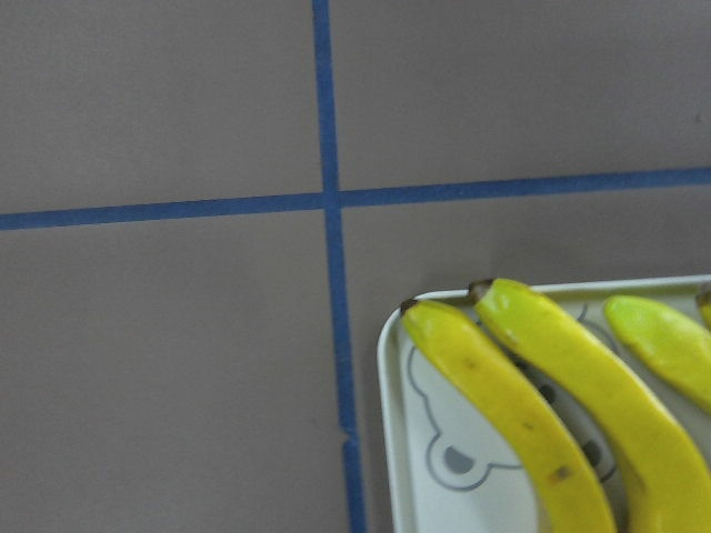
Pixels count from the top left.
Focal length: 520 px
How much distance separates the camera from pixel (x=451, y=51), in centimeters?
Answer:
29.8 centimeters
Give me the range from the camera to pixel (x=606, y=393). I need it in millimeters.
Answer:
247 millimeters
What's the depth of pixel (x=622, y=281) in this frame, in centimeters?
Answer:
27.7 centimeters
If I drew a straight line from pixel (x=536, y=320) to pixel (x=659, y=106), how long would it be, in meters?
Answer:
0.146 meters
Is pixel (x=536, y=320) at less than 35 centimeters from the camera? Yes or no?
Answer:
Yes
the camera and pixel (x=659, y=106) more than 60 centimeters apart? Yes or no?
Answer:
No
